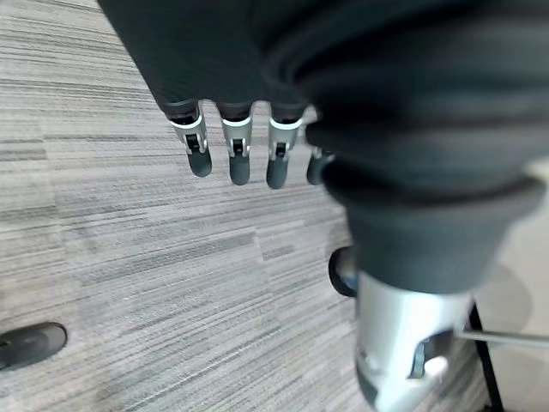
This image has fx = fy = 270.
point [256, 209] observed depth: 71.1 cm
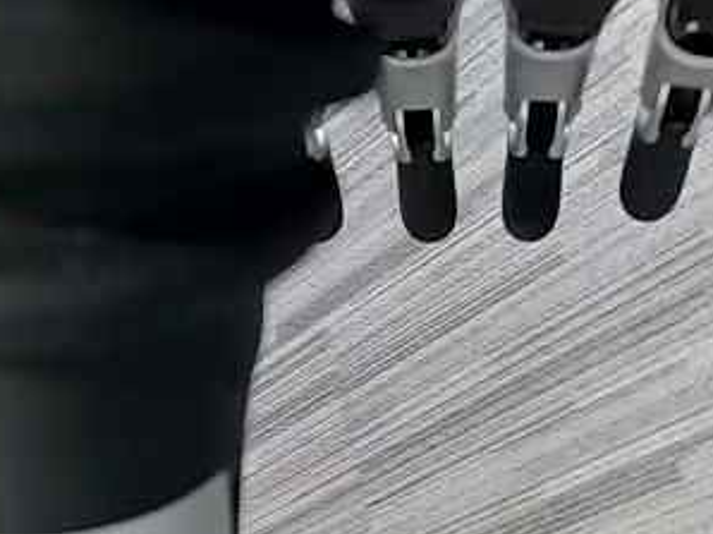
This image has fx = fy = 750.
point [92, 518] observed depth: 5.6 cm
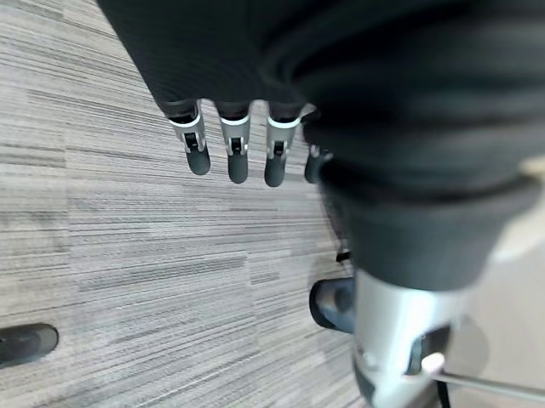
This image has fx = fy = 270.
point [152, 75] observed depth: 8.3 cm
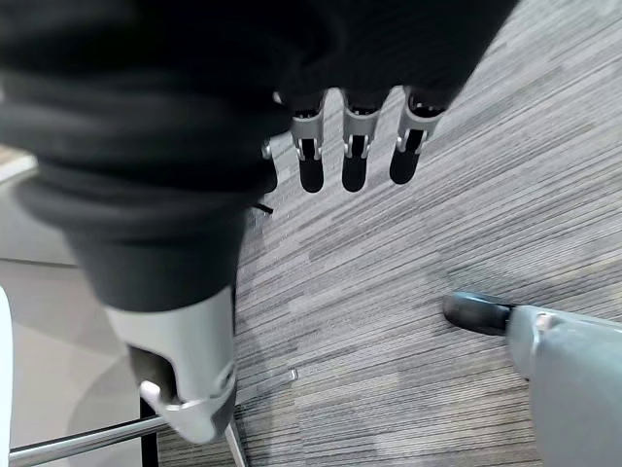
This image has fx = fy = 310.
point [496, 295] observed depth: 53.6 cm
